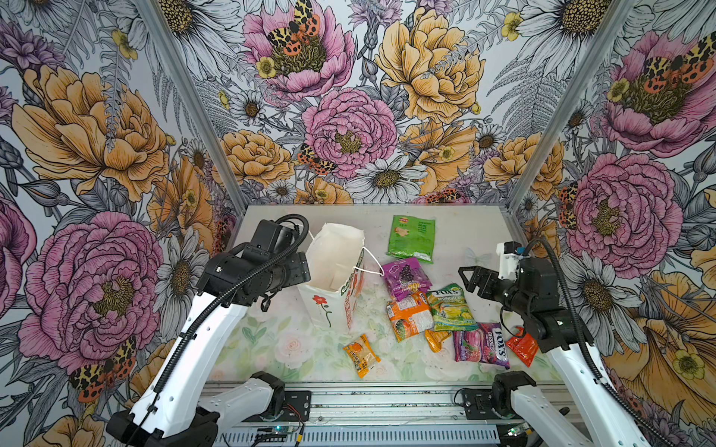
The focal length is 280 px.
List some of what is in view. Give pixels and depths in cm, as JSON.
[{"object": "small orange yellow snack packet", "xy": [360, 352], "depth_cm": 82.6}, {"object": "white slotted cable duct", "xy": [475, 436], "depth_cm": 71.9}, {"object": "purple Fox's berries candy bag", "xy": [486, 343], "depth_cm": 83.0}]
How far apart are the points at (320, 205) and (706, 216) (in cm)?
112.9
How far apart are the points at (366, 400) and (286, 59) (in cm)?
99.5
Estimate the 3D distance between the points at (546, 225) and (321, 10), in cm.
102.1
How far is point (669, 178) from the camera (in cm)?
63.4
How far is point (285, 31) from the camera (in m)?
0.775
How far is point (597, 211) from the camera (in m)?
0.829
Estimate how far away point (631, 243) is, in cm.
72.8
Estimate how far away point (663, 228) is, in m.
0.648
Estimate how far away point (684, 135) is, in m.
0.604
